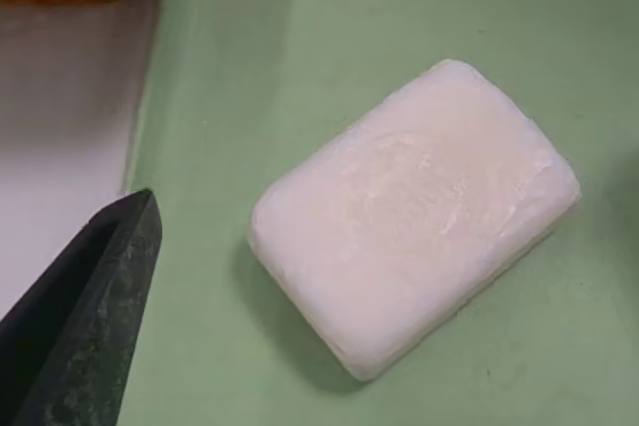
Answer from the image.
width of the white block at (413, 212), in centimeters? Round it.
6

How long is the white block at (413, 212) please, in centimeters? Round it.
8

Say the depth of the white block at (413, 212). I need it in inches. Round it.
8

